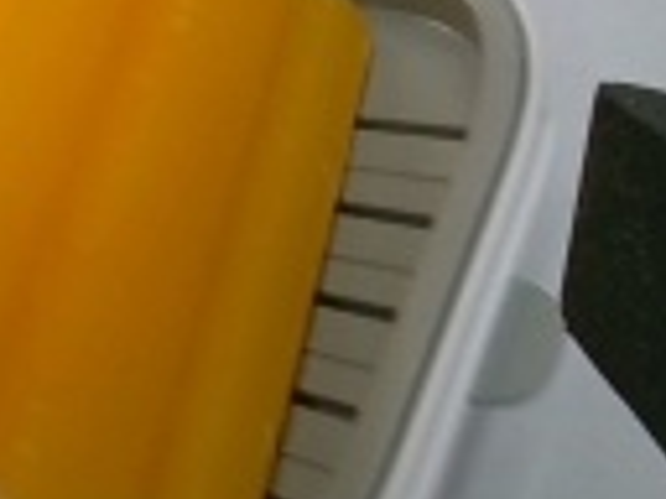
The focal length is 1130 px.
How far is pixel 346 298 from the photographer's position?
0.186m

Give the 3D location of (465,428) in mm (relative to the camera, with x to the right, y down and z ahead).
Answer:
(24, 34, 223)

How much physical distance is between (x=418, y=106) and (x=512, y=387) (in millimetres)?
60

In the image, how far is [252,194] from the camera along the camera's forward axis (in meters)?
0.175

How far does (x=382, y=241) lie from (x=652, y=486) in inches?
2.94

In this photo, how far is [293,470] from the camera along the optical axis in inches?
6.85

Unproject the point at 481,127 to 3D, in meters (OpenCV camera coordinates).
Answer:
(0.023, -0.020, 0.192)

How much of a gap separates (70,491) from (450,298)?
6.6 cm

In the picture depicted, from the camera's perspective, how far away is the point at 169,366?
6.26 inches

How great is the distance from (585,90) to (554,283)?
0.043 m

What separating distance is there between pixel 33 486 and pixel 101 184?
1.64 inches

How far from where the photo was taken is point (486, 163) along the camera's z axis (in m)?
0.188

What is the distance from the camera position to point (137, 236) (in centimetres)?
15.7

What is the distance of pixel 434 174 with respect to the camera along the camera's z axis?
195 millimetres

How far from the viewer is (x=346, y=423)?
6.95 inches

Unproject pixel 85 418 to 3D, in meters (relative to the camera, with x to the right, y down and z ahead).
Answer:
(-0.033, 0.022, 0.148)

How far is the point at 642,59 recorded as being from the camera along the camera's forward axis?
252 mm
